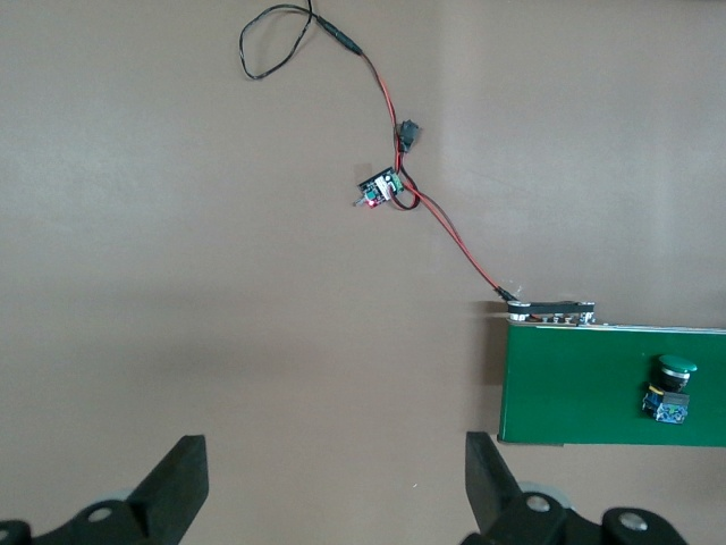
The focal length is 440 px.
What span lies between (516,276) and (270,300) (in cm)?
33.3

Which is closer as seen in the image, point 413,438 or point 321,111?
point 321,111

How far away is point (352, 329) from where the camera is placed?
1.952 feet

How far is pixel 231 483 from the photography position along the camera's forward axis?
0.614m

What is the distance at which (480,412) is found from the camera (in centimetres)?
61.5

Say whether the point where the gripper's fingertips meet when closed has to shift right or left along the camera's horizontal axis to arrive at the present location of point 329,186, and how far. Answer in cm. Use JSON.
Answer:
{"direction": "left", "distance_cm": 3.8}

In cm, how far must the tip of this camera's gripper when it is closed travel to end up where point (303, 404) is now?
46.1

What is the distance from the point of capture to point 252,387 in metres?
0.600

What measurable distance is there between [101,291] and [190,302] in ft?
0.382

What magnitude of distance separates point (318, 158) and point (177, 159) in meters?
0.180

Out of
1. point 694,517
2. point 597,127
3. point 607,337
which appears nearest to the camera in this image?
point 607,337

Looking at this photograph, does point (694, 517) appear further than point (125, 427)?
Yes

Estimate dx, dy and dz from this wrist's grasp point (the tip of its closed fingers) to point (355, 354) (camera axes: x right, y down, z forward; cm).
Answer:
(-0.5, 4.3, 43.5)

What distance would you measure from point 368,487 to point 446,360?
0.215m

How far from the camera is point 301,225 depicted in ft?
1.889

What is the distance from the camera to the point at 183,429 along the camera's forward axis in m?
0.603

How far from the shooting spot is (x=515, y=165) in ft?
1.887

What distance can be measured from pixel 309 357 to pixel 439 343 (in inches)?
7.03

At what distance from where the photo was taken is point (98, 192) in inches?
22.07

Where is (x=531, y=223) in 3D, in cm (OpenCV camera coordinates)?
(22.0, -7.3, 58.5)

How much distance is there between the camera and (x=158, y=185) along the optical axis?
0.563 metres

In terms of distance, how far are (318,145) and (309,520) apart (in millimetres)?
521

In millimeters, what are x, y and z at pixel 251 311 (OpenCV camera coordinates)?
(-154, 46, 587)

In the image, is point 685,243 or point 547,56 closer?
point 547,56

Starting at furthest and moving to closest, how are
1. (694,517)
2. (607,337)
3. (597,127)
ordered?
(694,517), (597,127), (607,337)

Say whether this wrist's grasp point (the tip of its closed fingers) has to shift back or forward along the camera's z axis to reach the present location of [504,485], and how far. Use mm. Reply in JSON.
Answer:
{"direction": "back", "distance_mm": 49}

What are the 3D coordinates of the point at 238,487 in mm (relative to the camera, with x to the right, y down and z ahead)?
(-180, 296, 616)
